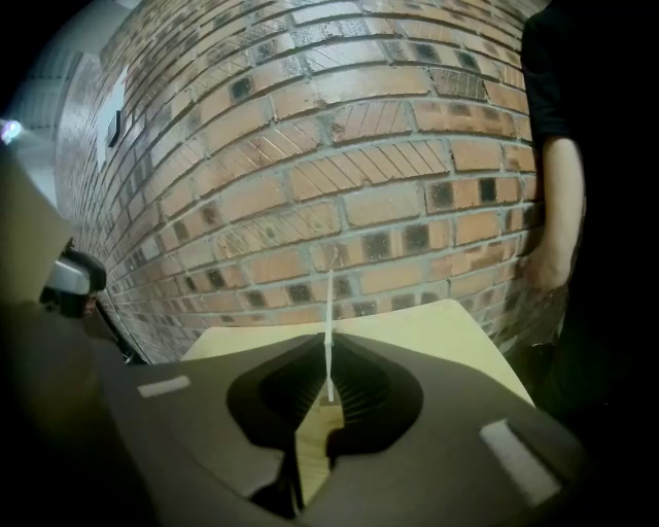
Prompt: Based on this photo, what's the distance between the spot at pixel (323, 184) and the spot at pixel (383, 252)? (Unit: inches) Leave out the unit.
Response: 5.4

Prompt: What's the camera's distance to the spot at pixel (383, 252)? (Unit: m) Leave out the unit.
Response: 0.239

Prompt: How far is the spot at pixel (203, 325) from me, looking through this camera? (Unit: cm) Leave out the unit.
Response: 36.3

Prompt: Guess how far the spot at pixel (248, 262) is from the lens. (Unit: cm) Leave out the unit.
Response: 26.5

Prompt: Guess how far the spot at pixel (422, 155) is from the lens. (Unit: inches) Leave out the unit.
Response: 7.0

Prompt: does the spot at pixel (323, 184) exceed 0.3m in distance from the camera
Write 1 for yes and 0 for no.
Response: 0

